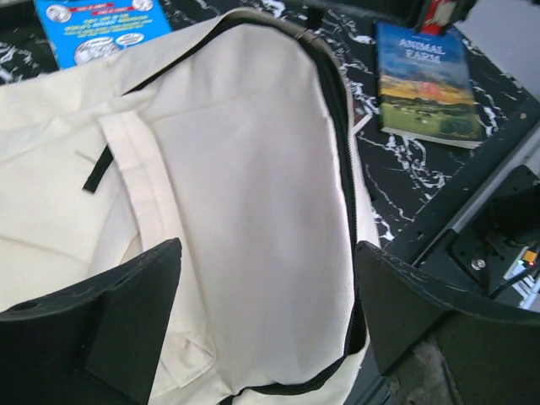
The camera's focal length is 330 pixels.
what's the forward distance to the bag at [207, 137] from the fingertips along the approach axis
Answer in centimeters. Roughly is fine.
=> 13
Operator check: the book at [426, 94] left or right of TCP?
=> right
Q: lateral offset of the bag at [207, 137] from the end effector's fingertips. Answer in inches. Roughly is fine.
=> left 2
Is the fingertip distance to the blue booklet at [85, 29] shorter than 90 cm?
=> Yep
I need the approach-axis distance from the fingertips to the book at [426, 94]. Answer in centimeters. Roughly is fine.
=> 34
